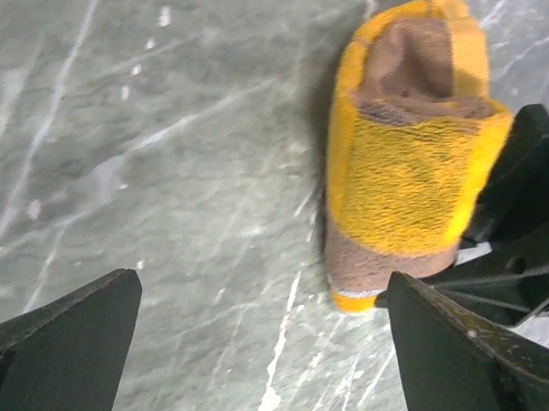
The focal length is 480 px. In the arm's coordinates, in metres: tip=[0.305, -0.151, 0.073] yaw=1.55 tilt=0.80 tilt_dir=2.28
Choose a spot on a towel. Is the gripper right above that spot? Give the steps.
Towel: pixel (418, 131)
Where the gripper would land: (164, 211)
Gap right in the picture ≈ 0.080 m
Gap up in the picture ≈ 0.035 m
Picture right, in the arm's axes = (cos(yaw), sin(yaw)) = (cos(1.55), sin(1.55)) = (0.021, 1.000)
Picture up, in the arm's axes = (-sin(yaw), cos(yaw)) = (-1.000, 0.021)
Move = gap right · picture right + gap up · picture up = 0.080 · (0.021, 1.000) + 0.035 · (-1.000, 0.021) = (-0.033, 0.081) m
New position = tip + move = (0.305, -0.151) + (-0.033, 0.081) = (0.272, -0.070) m
Distance to move = √((-0.033)² + 0.081²) = 0.087 m
Lined up (within 0.02 m)? 0.087 ≥ 0.02, so no
